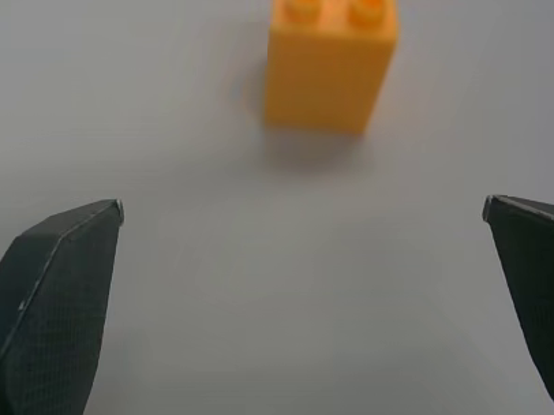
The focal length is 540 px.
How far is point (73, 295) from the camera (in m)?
0.074
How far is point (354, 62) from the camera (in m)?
0.138
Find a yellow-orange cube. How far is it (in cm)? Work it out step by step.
Pixel: (334, 36)
Edges: (270, 35), (395, 45)
Size in pixels = sqrt((395 - 270)**2 + (45 - 35)**2) = 125 px
Actual size ~ 3.1 cm
Distance = focal length * actual size / size in pixels = 540 * 3.1 / 125 = 13.4 cm
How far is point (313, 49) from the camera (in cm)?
13.7
